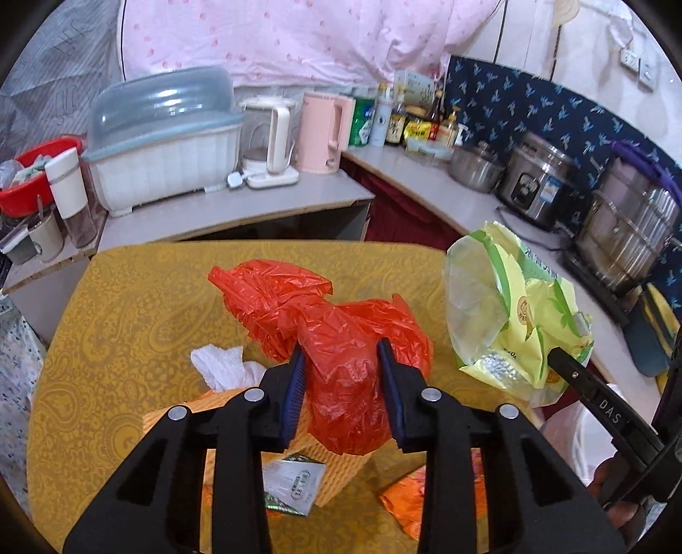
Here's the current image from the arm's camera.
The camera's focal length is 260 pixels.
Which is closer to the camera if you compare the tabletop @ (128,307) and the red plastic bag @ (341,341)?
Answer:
the red plastic bag
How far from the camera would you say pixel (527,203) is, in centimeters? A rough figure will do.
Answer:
62 cm
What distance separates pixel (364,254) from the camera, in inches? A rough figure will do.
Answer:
17 in
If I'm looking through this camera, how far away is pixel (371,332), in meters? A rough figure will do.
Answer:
0.13 m
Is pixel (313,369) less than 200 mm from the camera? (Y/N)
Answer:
Y
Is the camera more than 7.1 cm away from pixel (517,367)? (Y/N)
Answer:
Y
